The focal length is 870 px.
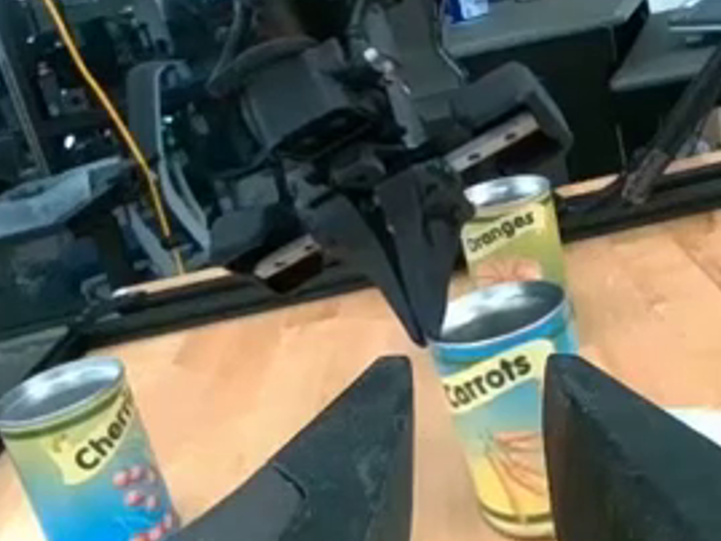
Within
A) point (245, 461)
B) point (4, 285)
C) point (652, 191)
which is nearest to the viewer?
point (245, 461)

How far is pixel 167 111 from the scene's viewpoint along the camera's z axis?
324.3 centimetres

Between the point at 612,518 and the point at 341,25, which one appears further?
the point at 341,25

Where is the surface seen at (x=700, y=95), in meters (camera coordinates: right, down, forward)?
(0.288, -0.148, 0.715)

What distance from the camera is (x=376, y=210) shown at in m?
0.425

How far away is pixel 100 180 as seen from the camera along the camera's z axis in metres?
2.159

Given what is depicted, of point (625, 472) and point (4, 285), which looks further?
point (4, 285)

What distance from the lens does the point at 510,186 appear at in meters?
0.568

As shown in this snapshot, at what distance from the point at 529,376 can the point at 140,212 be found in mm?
2204

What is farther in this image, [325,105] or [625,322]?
[625,322]

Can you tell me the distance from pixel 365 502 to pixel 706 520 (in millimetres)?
26

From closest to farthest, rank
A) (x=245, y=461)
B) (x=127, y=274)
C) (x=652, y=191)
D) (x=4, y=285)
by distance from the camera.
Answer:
(x=245, y=461), (x=652, y=191), (x=127, y=274), (x=4, y=285)

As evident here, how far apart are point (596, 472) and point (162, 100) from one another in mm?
3013

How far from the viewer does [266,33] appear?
42.0 centimetres

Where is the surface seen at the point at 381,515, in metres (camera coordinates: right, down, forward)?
(0.002, 0.020, 0.071)

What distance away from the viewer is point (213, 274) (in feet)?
2.941

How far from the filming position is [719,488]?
0.228 feet

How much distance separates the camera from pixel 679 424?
0.275 feet

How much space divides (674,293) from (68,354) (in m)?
0.519

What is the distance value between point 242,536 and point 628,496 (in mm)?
34

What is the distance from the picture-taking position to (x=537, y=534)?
1.292ft

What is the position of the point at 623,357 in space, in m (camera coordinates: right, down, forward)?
(0.164, 0.054, 0.538)

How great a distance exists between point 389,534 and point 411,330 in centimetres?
33.0
